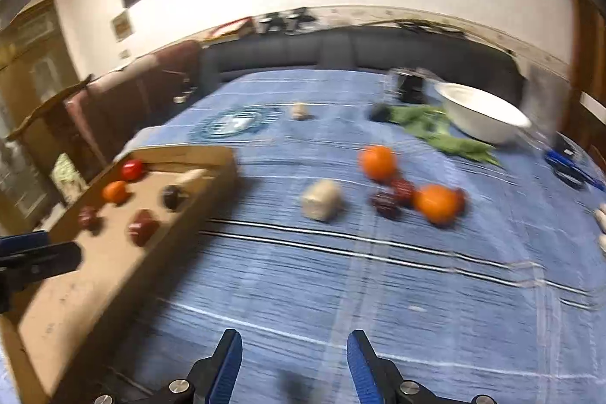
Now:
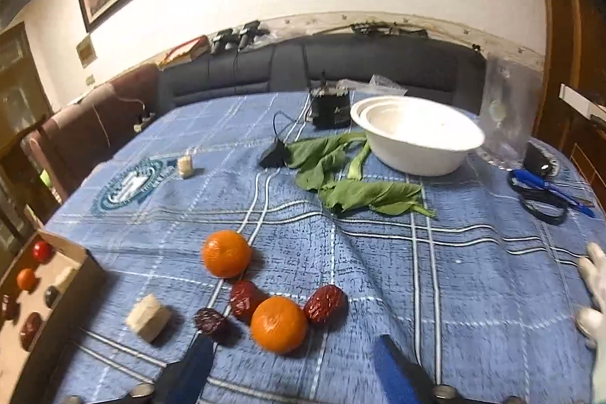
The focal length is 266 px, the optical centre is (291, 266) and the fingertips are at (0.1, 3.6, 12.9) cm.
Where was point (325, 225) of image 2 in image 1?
[442, 157]
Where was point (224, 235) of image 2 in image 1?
[381, 148]
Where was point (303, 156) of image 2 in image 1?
[400, 116]
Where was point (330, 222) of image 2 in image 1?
[445, 156]
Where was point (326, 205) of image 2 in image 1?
[435, 148]
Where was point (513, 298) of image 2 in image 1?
[559, 219]
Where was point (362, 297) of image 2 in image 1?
[480, 197]
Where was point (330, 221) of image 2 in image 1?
[444, 155]
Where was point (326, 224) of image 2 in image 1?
[443, 156]
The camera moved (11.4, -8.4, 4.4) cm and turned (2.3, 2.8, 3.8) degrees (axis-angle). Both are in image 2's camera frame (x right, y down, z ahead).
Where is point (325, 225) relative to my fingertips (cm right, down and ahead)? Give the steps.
Same point in image 1: (442, 157)
Lens distortion: too large to triangulate
Estimated depth: about 19.5 cm
Right of the camera = (x - centre x) * depth / focal length = (325 - 291) * 19.5 / 266 = 2.5 cm
Down from the camera = (y - centre y) * depth / focal length = (225 - 266) * 19.5 / 266 = -3.0 cm
Offset = (right, down, depth) - fingertips = (2.5, -3.0, 19.5) - (0.1, 3.6, 12.9) = (2.4, -6.6, 6.6) cm
Is that point where the fingertips would close? no
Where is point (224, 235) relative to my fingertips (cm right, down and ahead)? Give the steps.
Same point in image 1: (381, 148)
Lens distortion: too large to triangulate
Estimated depth: about 18.4 cm
Right of the camera: about -4.8 cm
Down from the camera: about -2.2 cm
Offset = (right, down, depth) - fingertips = (-4.8, -2.2, 18.4) - (0.1, 3.6, 12.9) = (-4.9, -5.8, 5.5) cm
Is that point where the fingertips would close? no
